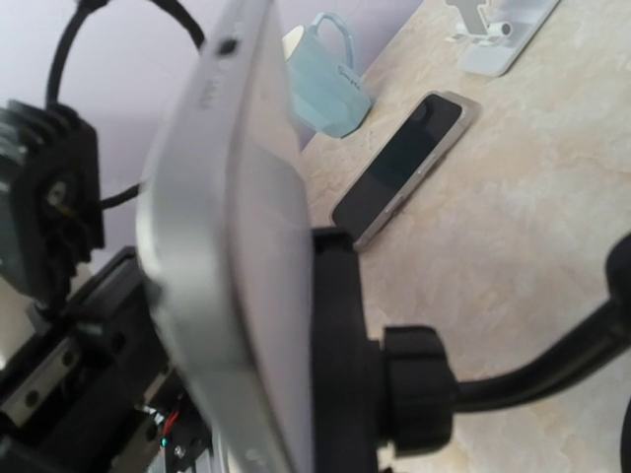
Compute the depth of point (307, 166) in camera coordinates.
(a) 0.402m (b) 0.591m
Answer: b
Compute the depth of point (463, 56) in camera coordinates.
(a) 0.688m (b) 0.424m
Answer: b
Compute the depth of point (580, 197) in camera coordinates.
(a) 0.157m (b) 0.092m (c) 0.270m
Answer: c
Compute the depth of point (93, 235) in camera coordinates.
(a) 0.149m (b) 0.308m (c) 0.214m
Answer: a
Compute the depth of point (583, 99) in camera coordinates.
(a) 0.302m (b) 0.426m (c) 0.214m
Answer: a
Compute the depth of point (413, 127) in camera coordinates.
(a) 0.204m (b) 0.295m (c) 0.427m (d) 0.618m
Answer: c
